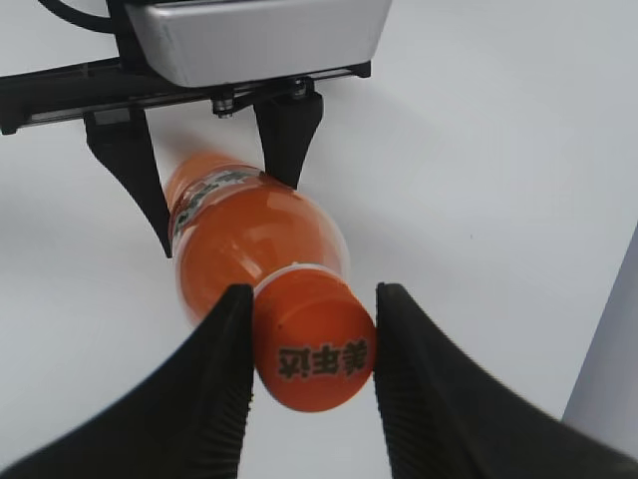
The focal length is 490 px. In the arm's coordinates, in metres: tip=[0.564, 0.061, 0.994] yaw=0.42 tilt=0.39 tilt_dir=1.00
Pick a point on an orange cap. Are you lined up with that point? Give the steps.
Orange cap: at (313, 331)
Going straight down, the gripper lands at: (316, 323)
Gap right in the image ≈ -0.004 m
Gap up in the image ≈ 0.003 m
Image right, in the arm's axes = (cos(yaw), sin(yaw)) = (cos(0.42), sin(0.42)) = (0.913, 0.408)
Image up, in the arm's axes = (-sin(yaw), cos(yaw)) = (-0.408, 0.913)
Move = gap right × image right + gap up × image up = -0.004 × (0.913, 0.408) + 0.003 × (-0.408, 0.913) = (-0.005, 0.001) m
New position = tip + move = (0.564, 0.061) + (-0.005, 0.001) = (0.559, 0.062) m
Distance to move = √((-0.005)² + 0.001²) = 0.005 m
Lined up (within 0.02 m)? 0.005 < 0.02, so yes
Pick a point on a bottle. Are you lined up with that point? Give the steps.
Bottle: at (242, 229)
Going straight down, the gripper lands at: (316, 323)
Gap right in the image ≈ -0.009 m
Gap up in the image ≈ 0.015 m
Image right, in the arm's axes = (cos(yaw), sin(yaw)) = (cos(0.42), sin(0.42)) = (0.913, 0.408)
Image up, in the arm's axes = (-sin(yaw), cos(yaw)) = (-0.408, 0.913)
Move = gap right × image right + gap up × image up = -0.009 × (0.913, 0.408) + 0.015 × (-0.408, 0.913) = (-0.014, 0.010) m
New position = tip + move = (0.564, 0.061) + (-0.014, 0.010) = (0.550, 0.071) m
Distance to move = √((-0.014)² + 0.010²) = 0.017 m
Lined up (within 0.02 m)? 0.017 < 0.02, so yes
